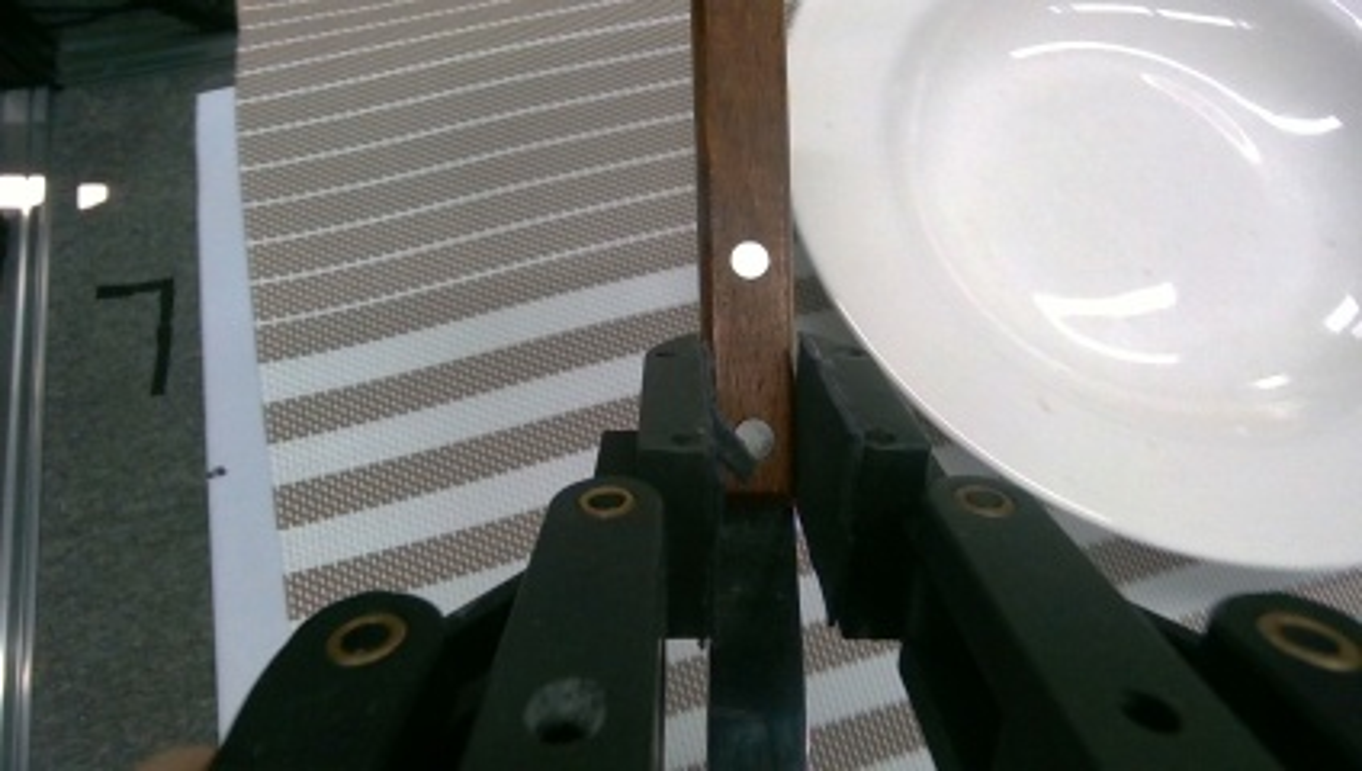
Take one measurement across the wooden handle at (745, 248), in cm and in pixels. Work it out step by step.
True span ≈ 1.3 cm
Edge pixels: (702, 250), (789, 247)
Span in the image = √((789 - 702)² + (250 - 247)²) = 87 px
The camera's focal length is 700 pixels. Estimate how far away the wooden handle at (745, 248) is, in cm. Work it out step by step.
Distance from the camera = focal length × true span / span in the image = 700 × 1.3 / 87 = 10.5 cm
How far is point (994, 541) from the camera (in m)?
0.066
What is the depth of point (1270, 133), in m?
0.208
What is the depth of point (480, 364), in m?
0.190
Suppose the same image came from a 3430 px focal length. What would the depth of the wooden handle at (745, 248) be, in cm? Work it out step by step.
Distance from the camera = focal length × true span / span in the image = 3430 × 1.3 / 87 = 51.3 cm
